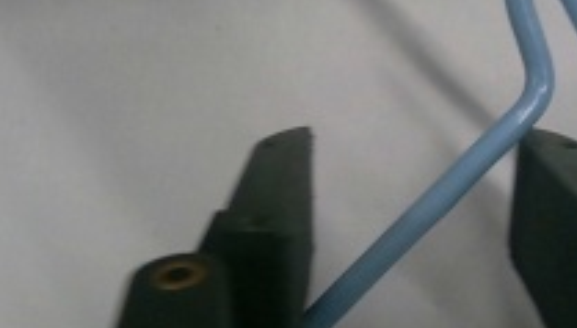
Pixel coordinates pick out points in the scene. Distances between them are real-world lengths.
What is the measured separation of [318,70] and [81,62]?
65 mm

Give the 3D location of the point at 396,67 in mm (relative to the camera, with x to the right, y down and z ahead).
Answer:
(25, -22, 135)

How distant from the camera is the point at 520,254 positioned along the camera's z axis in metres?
0.10

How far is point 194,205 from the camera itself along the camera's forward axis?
14.2cm

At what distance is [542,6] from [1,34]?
14.4cm

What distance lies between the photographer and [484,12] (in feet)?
0.43

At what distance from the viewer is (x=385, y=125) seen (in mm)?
132

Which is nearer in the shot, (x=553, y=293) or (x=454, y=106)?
(x=553, y=293)

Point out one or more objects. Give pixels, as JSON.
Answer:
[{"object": "hanger", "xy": [423, 216]}]

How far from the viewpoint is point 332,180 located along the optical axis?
0.13 m

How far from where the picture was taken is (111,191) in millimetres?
150

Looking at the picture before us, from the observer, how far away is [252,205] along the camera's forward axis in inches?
3.21

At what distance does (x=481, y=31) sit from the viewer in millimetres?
131

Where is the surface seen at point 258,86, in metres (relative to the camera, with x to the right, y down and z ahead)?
(-0.007, -0.019, 0.145)

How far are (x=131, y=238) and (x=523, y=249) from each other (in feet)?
0.30

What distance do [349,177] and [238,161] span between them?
0.03 meters

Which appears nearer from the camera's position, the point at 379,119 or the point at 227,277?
the point at 227,277

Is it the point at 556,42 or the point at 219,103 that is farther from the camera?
the point at 219,103
